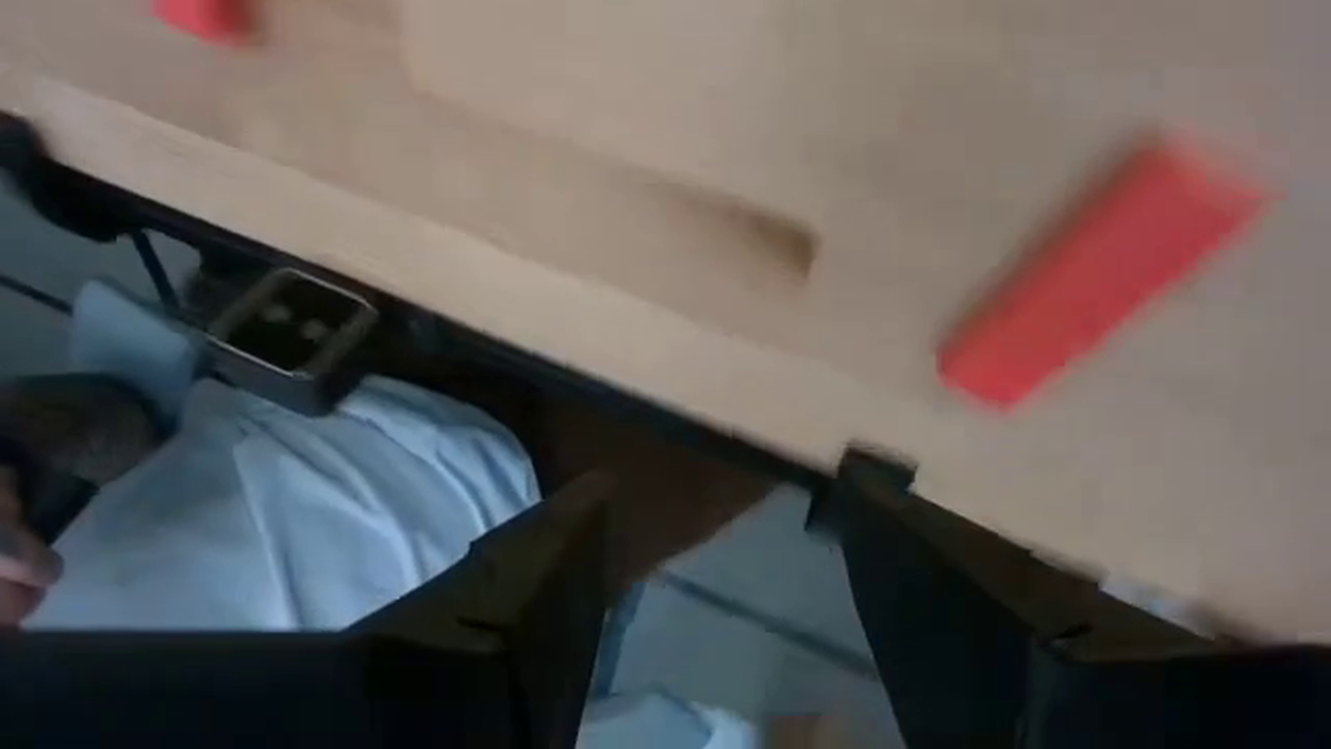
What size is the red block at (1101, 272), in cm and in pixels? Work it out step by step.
Actual span ~ 8.0 cm
Edge pixels: (972, 394), (1215, 166)
Apparent span = sqrt((1215 - 972)**2 + (394 - 166)**2) = 333 px
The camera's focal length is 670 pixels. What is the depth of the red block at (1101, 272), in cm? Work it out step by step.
Distance from the camera = focal length * actual span / apparent span = 670 * 8.0 / 333 = 16.1 cm
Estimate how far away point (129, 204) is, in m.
0.303
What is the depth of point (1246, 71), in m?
0.130
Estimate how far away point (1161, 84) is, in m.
0.136
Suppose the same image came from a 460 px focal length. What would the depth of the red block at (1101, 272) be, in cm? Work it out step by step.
Distance from the camera = focal length * actual span / apparent span = 460 * 8.0 / 333 = 11.1 cm
